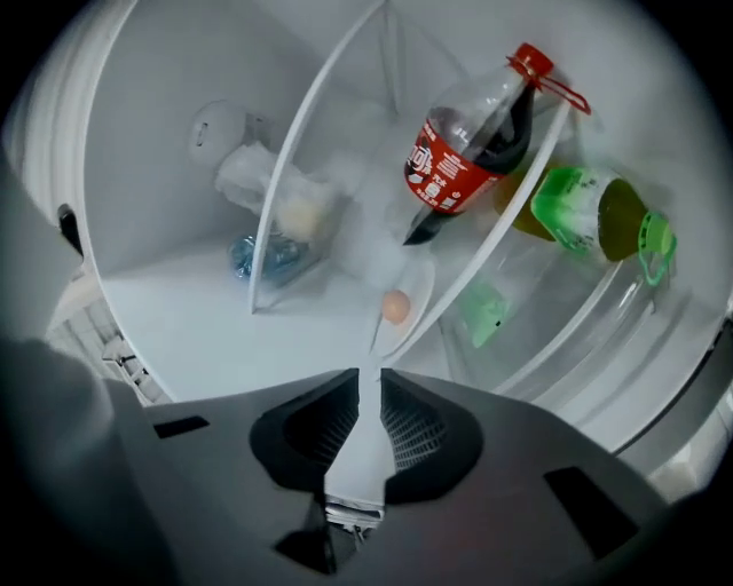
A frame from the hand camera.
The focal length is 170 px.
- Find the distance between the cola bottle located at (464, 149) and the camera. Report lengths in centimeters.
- 11.3 cm
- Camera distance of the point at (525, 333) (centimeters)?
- 33.0 cm
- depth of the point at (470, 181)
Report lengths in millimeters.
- 135 mm
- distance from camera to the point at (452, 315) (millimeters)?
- 425 mm
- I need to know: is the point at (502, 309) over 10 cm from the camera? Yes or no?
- yes
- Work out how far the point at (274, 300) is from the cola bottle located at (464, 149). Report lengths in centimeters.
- 30.5 cm
